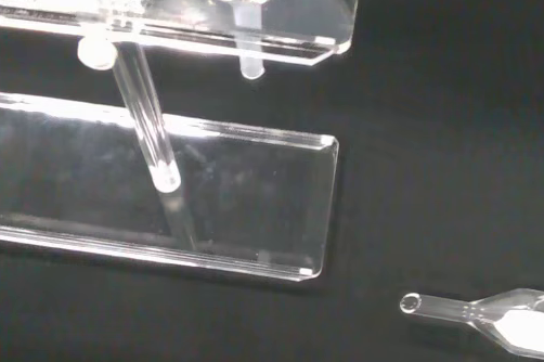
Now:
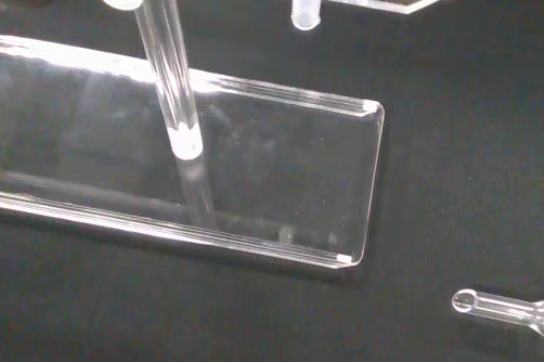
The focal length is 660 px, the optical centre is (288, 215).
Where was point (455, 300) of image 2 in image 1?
[403, 303]
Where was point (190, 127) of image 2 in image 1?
[167, 164]
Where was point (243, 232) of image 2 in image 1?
[217, 253]
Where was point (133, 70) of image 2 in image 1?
[121, 119]
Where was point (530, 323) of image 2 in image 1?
[467, 320]
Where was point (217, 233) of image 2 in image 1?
[195, 254]
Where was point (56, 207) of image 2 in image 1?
[55, 238]
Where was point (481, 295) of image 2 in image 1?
[424, 297]
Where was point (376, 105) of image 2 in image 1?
[332, 139]
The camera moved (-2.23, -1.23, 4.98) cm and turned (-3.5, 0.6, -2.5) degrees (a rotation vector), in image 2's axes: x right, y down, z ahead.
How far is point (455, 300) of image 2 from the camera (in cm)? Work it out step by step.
In image 1: (403, 303)
Lens distortion: small
Corrected for the turn = (403, 303) rotated by (3.5, -0.6, 2.5) degrees = (392, 267)
Shift in x = 392 - 455 = -63 px
Pixels from centre = 392 - 288 = 104 px
Depth = (focal length · move right - pixels from centre · move ahead) / shift = (660 · (-2.23) - 104 · 4.98) / (-63) = (-1471.8 - 517.92) / (-63) = -1989.72 / (-63) = 31.6 cm
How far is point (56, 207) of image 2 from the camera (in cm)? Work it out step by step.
In image 1: (55, 238)
Lens distortion: small
Corrected for the turn = (55, 238) rotated by (3.5, -0.6, 2.5) degrees = (47, 187)
Shift in y = 187 - 207 = -20 px
Pixels from centre = 187 - 215 = -28 px
Depth = (focal length · move down - pixels from centre · move ahead) / shift = (660 · (-1.23) - (-28) · 4.98) / (-20) = (-811.8 - (-139.44)) / (-20) = -672.36 / (-20) = 33.6 cm
